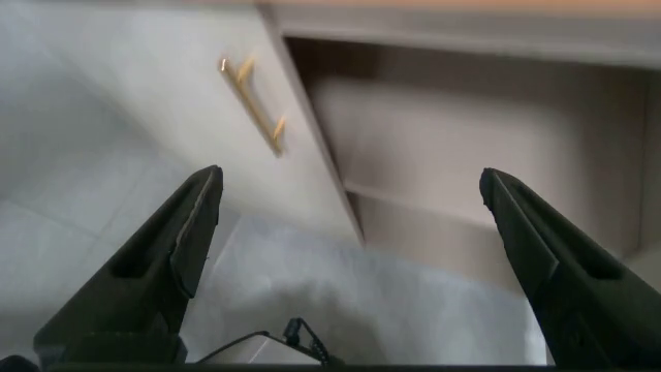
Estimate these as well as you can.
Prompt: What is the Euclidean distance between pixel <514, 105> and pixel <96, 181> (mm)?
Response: My estimate is 767 millimetres.

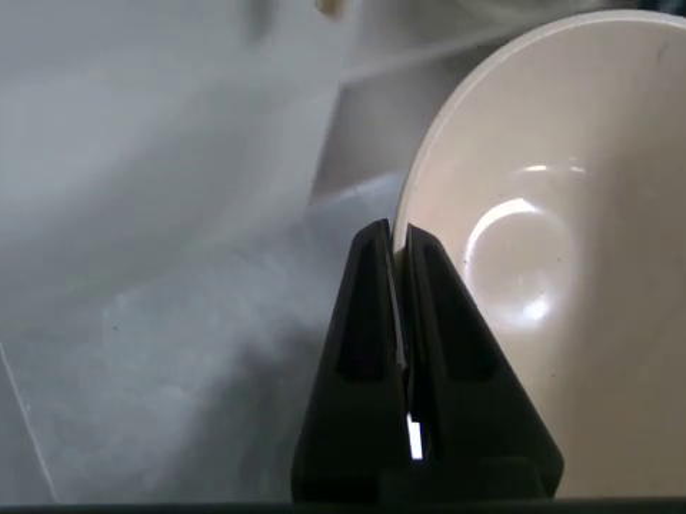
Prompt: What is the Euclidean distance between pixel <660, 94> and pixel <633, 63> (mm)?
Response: My estimate is 16 millimetres.

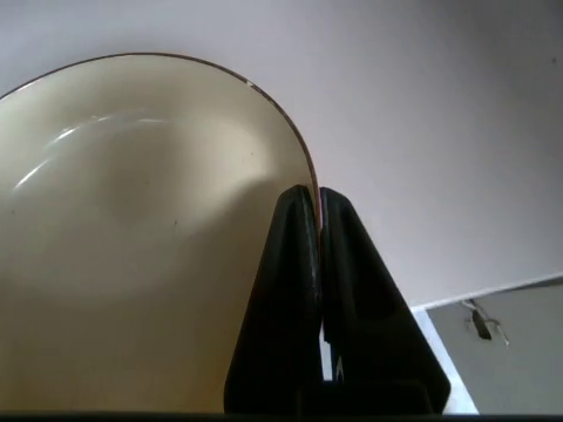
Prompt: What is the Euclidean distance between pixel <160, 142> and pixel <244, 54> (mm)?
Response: My estimate is 51 millimetres.

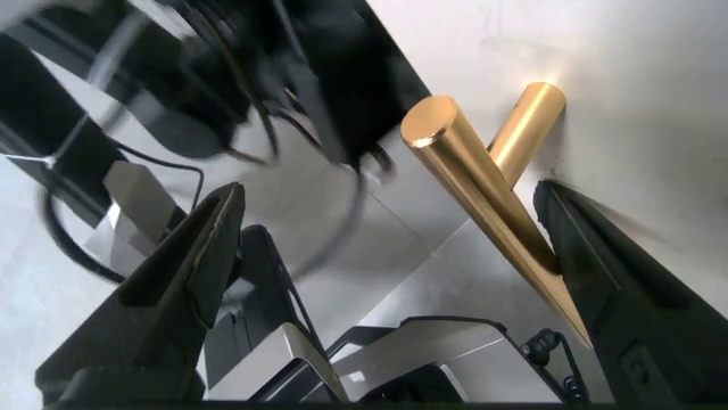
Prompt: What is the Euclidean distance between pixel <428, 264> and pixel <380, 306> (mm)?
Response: My estimate is 175 millimetres.

